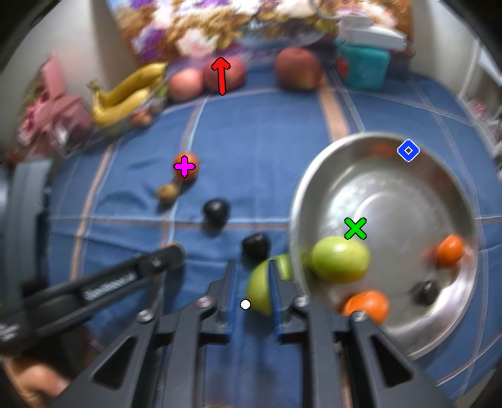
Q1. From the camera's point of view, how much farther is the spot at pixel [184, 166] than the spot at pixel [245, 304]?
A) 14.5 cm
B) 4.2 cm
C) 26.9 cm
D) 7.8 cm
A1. B

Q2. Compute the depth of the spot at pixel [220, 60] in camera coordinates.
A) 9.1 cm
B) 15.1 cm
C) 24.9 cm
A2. C

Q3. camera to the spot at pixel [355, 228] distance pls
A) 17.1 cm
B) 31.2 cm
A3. A

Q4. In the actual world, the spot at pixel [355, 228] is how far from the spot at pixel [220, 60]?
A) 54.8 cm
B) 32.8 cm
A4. B

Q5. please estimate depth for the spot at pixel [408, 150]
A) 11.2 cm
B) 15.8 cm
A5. B

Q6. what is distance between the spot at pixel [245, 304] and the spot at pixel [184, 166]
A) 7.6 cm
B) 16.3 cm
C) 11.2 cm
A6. B

